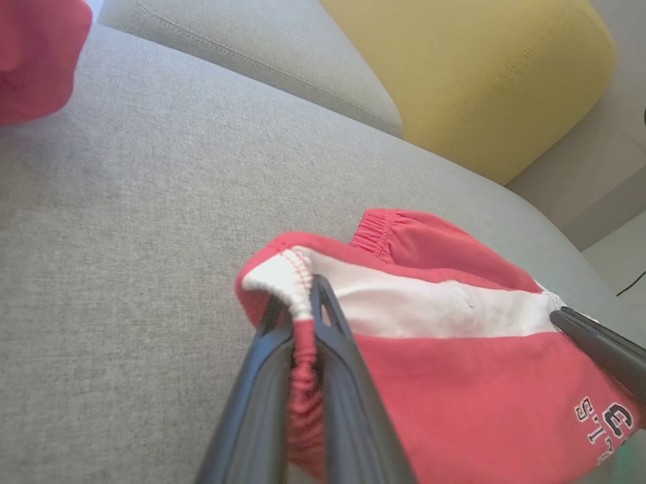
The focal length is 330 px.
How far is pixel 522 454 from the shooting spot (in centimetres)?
14.8

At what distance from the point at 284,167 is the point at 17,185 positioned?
0.15 m

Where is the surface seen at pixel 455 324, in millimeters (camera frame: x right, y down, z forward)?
(66, 41, 165)

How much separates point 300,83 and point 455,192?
0.32m

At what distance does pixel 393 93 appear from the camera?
32.19 inches

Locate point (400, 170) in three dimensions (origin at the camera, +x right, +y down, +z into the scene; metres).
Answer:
(0.082, -0.076, 0.360)

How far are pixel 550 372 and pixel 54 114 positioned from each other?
0.32 metres

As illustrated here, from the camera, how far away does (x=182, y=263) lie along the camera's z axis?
145mm

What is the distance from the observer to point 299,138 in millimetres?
285

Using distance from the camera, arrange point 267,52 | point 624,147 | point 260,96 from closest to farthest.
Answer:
point 260,96, point 267,52, point 624,147

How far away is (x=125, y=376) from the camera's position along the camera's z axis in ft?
0.35

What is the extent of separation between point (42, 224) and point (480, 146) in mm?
790

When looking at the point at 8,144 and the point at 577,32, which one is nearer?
the point at 8,144

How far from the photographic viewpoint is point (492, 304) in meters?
0.21

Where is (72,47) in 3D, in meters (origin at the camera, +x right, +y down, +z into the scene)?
(-0.100, -0.079, 0.125)

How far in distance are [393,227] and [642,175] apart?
2.701 feet

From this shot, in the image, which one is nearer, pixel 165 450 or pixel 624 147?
pixel 165 450

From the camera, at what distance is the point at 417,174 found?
0.38 metres

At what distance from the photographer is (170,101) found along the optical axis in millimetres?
222

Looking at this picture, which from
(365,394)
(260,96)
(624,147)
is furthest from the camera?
(624,147)

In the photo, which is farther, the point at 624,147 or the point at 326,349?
the point at 624,147

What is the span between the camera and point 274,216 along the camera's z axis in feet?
0.65

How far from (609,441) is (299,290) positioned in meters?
0.23
